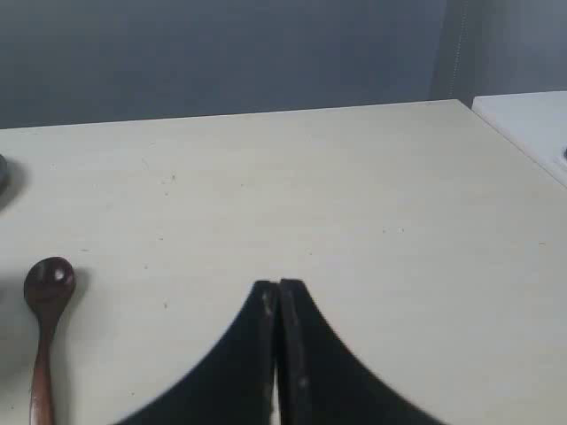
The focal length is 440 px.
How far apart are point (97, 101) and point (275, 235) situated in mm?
617

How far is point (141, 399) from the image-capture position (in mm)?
293

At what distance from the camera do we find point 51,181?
0.528 metres

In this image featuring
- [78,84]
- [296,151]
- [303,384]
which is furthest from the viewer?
[78,84]

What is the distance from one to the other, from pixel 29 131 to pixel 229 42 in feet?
1.322

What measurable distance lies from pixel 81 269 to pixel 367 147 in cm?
37.1

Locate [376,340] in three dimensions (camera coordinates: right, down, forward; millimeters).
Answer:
(71, 110, 329)

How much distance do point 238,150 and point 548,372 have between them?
1.355 feet

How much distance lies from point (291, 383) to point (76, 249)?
402 millimetres

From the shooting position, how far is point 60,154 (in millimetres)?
582

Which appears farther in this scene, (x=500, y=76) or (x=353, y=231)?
(x=500, y=76)

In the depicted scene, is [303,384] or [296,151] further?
[296,151]

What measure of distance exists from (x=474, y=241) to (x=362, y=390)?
393 mm

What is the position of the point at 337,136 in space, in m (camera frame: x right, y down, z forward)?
(0.078, -0.081, 0.610)

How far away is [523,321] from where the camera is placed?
34.3 cm

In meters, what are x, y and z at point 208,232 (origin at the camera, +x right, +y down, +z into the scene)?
(-0.074, 0.038, 0.440)

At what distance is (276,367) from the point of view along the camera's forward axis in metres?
0.097

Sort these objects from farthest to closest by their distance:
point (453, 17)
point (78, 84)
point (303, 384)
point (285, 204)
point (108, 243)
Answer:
point (453, 17) → point (78, 84) → point (285, 204) → point (108, 243) → point (303, 384)

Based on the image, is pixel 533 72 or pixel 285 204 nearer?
pixel 285 204

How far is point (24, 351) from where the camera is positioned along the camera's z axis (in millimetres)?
327

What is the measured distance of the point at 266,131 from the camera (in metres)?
0.628

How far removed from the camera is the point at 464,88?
101.0 centimetres

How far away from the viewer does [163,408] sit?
6.2 centimetres
